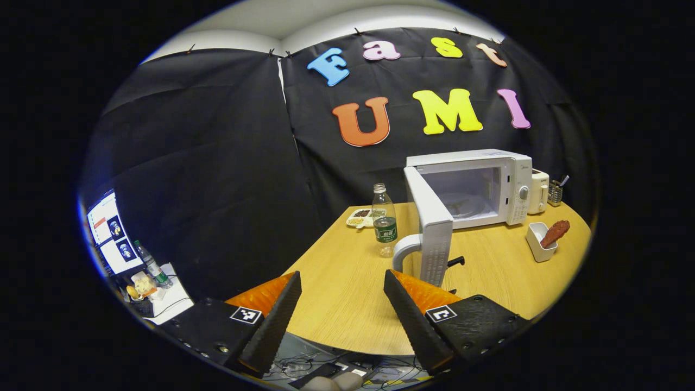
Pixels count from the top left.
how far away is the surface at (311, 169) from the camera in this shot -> Maybe 938 mm.
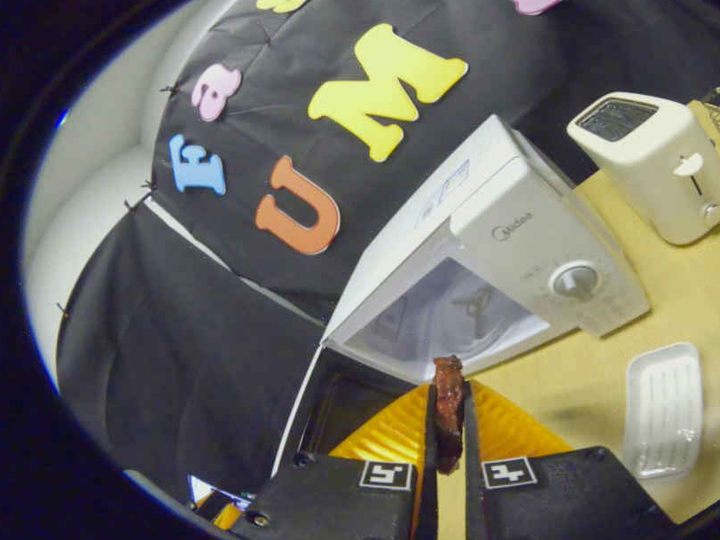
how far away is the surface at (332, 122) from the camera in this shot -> Maybe 666 mm.
